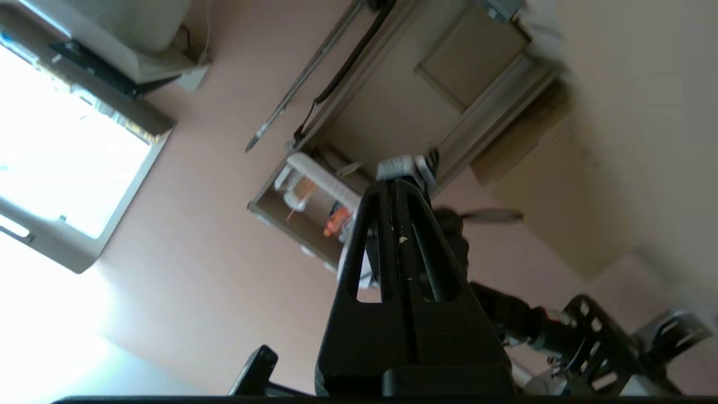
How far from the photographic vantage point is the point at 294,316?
1.923 metres

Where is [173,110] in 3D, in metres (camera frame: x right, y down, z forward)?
(-0.793, -0.401, 1.537)

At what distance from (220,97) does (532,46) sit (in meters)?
1.175

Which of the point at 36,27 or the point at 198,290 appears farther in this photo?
the point at 198,290

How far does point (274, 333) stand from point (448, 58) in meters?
1.629

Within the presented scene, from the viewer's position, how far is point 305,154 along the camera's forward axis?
49.68 inches

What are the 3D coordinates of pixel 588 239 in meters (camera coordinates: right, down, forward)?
(0.776, 0.119, 1.211)

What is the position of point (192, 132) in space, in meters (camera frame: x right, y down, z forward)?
(-0.725, -0.313, 1.568)

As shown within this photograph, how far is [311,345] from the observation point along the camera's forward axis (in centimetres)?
199.2

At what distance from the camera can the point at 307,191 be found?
140.9 cm

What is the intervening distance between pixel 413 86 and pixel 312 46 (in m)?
0.411

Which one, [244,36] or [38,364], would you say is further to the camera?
[38,364]

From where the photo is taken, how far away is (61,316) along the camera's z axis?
214.1 cm

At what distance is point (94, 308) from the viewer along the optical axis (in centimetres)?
208.6

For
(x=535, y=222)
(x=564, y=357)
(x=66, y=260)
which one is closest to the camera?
(x=564, y=357)

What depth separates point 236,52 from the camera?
1.405m

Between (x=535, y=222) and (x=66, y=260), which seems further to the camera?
(x=66, y=260)

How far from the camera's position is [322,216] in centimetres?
163.3

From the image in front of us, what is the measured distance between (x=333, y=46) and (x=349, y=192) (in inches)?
22.34

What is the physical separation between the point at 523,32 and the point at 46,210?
2233mm

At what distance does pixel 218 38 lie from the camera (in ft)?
4.562

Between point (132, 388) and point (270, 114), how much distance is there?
1.872 meters

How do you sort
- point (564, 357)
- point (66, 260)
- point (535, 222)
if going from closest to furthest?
1. point (564, 357)
2. point (535, 222)
3. point (66, 260)
